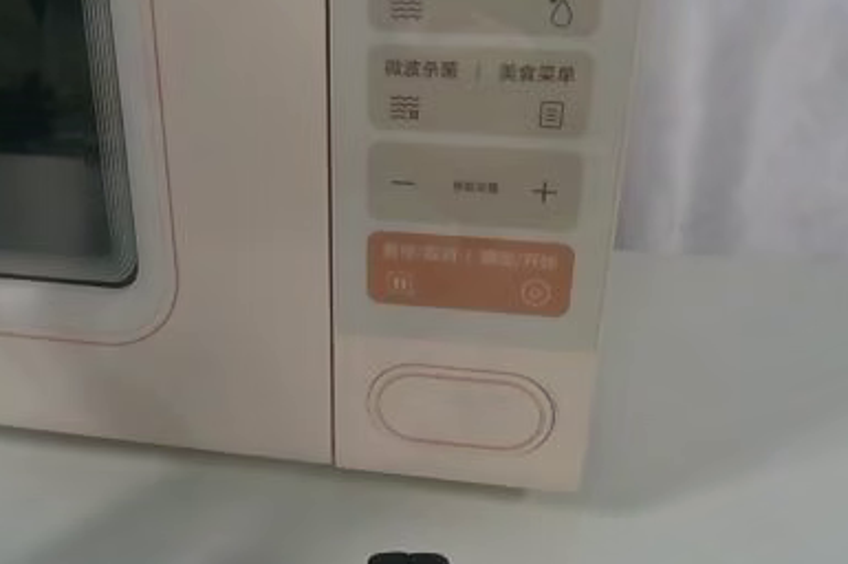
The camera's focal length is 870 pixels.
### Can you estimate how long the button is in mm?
57 mm

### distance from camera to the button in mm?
269 mm

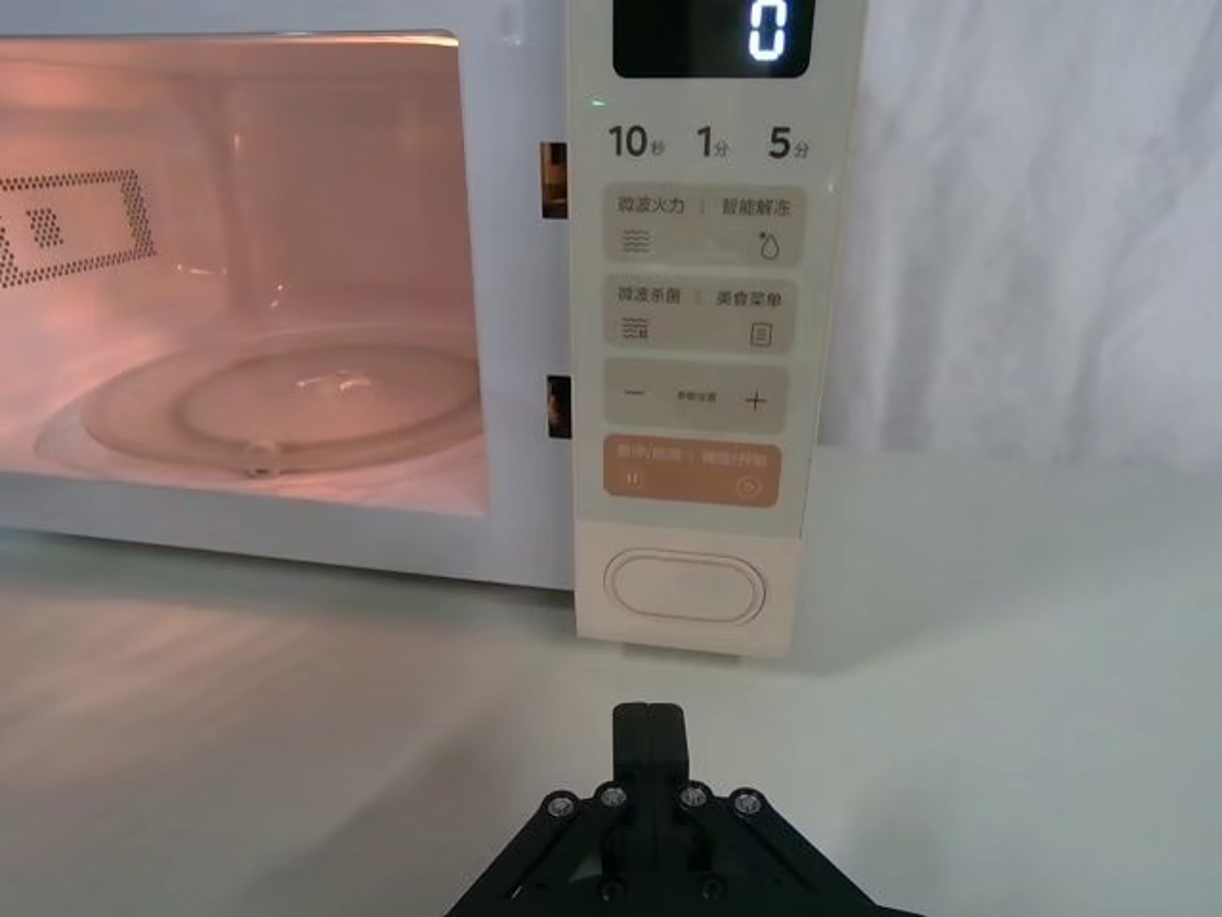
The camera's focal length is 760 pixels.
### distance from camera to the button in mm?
269 mm

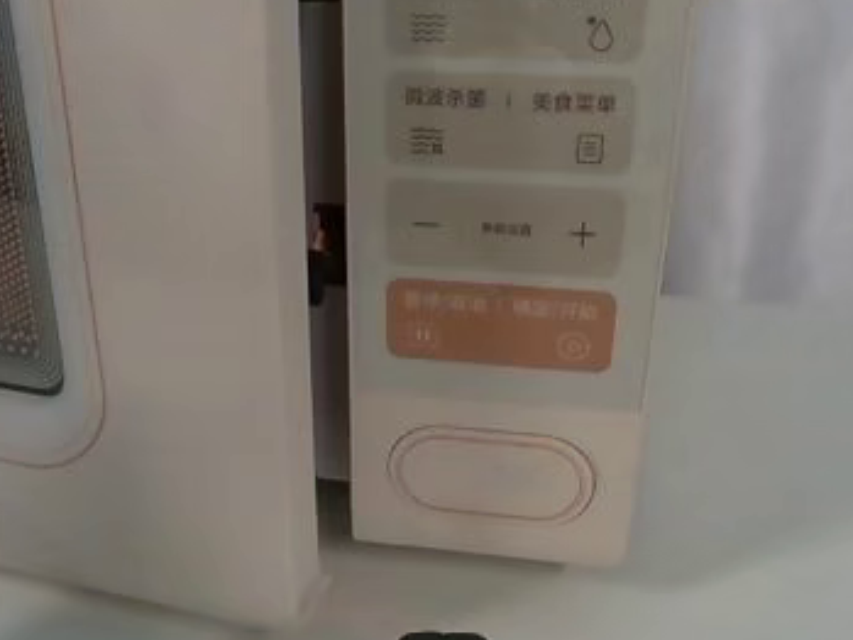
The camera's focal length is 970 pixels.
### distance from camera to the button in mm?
268 mm

